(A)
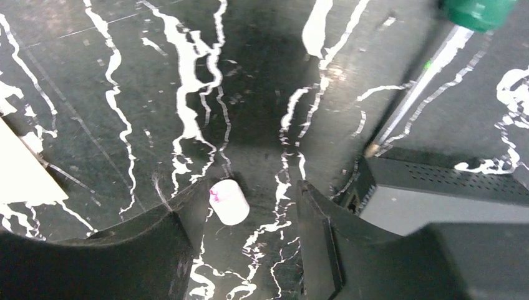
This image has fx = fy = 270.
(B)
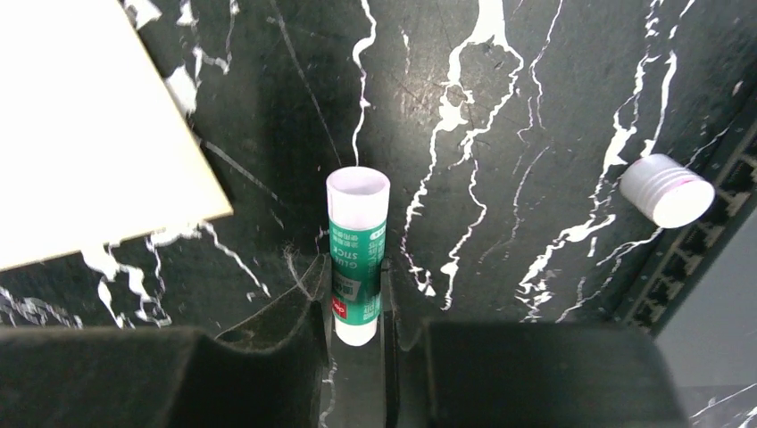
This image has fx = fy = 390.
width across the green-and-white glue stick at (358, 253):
17 mm
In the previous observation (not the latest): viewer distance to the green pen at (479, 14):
95 mm
